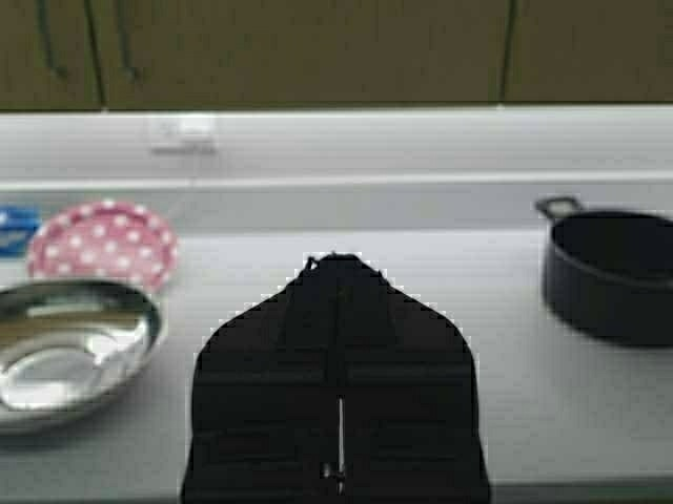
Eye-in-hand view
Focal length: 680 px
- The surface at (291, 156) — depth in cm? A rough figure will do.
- ~104 cm.
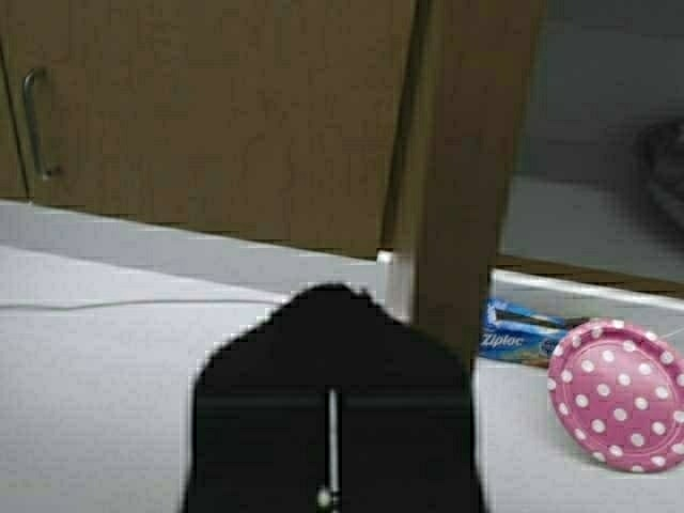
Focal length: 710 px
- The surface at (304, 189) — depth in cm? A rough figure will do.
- ~65 cm.
